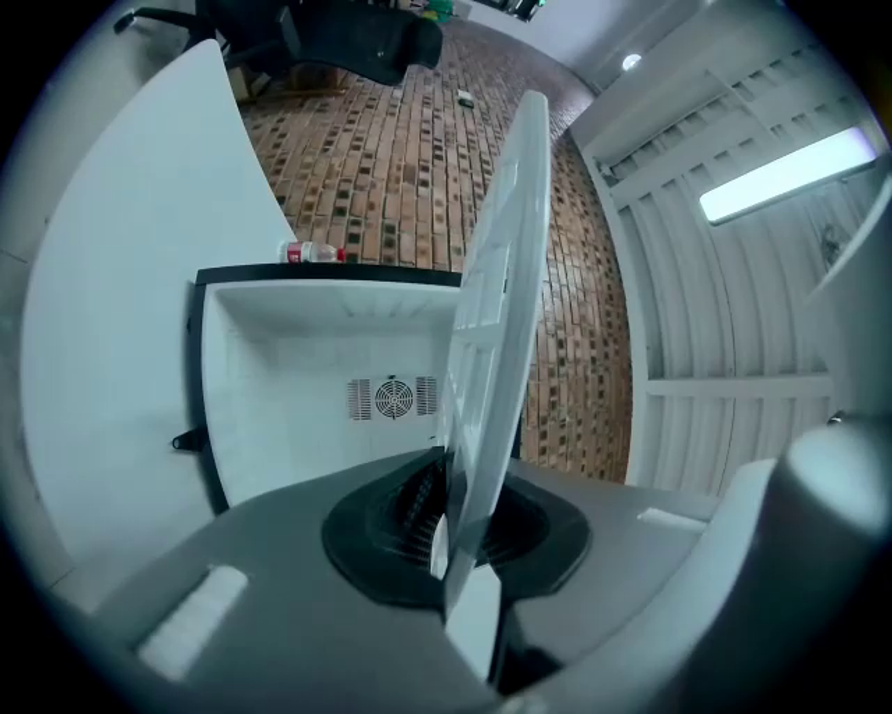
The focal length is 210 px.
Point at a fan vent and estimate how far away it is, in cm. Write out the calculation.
Position in the image: (395, 395)
Edges: (393, 380), (393, 419)
Size in the image = 419 - 380 = 39 px
Real size: about 8.5 cm
Distance = focal length * real size / size in the image = 210 * 8.5 / 39 = 45.8 cm
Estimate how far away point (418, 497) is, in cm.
8.4
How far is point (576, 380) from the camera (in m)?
0.881
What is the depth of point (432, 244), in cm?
69.4
